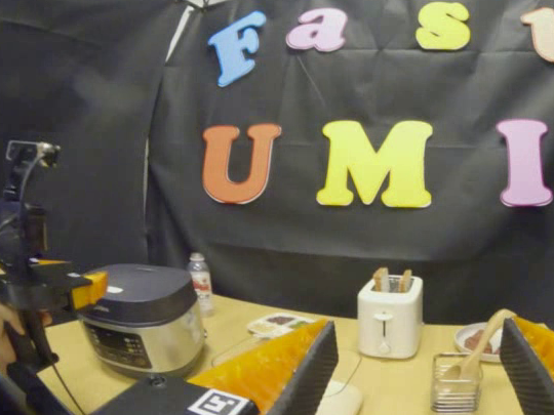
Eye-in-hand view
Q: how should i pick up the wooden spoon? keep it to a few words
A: grip it gently by the handle
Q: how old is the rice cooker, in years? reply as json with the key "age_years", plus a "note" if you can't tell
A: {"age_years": null, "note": "can't tell its age from a photo"}
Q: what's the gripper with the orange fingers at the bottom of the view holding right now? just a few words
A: nothing, it looks empty
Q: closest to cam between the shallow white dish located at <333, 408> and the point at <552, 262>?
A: shallow white dish located at <333, 408>
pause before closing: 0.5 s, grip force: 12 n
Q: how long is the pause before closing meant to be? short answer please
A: 0.5 s
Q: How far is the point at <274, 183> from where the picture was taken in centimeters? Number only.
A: 109.4
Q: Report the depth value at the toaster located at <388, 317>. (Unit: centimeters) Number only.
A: 59.4
